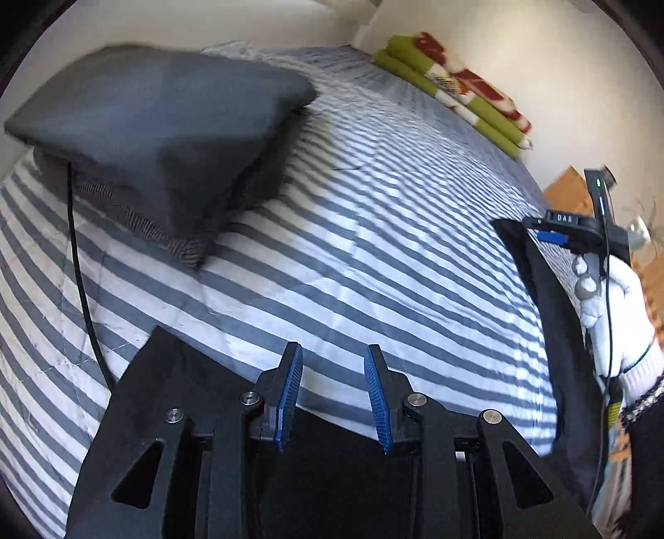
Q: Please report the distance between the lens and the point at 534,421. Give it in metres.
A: 0.20 metres
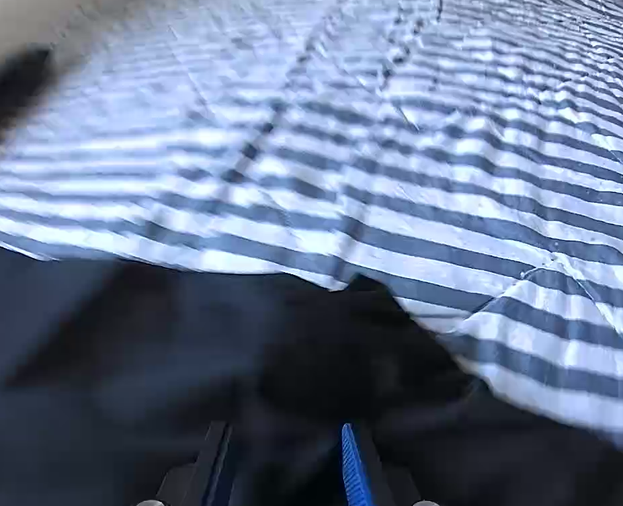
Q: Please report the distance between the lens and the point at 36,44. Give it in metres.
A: 0.65 metres
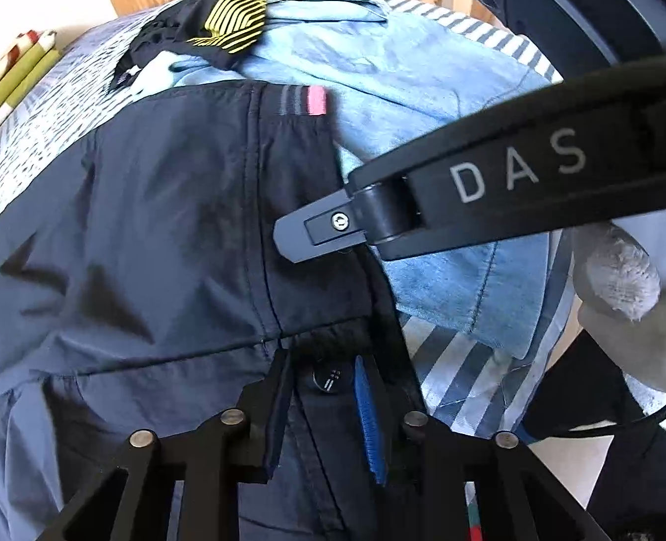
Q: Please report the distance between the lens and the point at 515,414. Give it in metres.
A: 0.12 metres
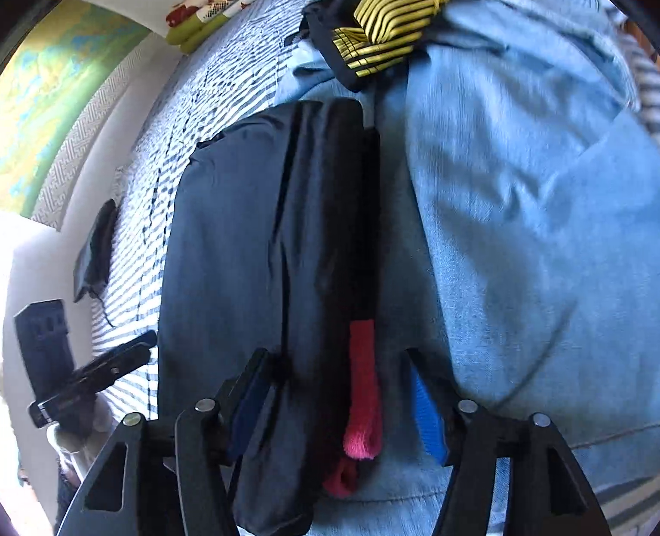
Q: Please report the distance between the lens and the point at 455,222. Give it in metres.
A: 0.10 metres
